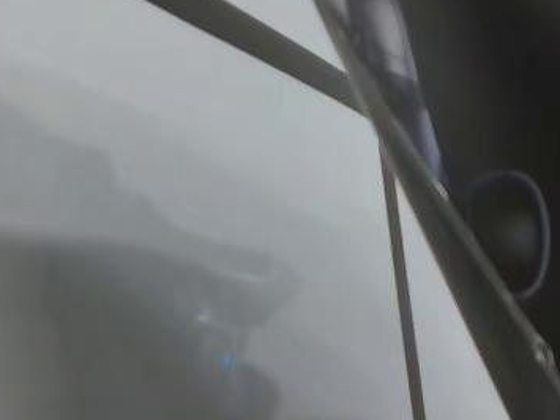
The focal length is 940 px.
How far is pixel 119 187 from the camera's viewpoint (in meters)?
0.274

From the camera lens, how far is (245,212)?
333 mm

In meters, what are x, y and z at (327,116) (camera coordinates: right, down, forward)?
(0.020, -0.040, 0.410)

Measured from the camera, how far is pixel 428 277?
0.493 meters

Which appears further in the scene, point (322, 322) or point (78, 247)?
point (322, 322)

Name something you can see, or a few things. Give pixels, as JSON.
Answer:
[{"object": "poster", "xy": [543, 195]}]

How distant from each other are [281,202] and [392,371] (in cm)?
11.4

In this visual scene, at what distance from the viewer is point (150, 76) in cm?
29.7

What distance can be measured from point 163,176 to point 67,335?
67mm

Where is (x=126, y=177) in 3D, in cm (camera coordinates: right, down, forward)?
(-4.4, -0.9, 27.8)

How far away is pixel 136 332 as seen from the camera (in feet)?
0.888

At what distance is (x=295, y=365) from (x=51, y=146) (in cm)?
13.6

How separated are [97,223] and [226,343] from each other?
0.226ft

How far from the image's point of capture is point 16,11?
0.251 m

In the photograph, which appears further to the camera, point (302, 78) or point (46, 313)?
point (302, 78)

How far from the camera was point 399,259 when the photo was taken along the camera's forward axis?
1.505ft

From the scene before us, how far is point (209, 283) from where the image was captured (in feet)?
1.004
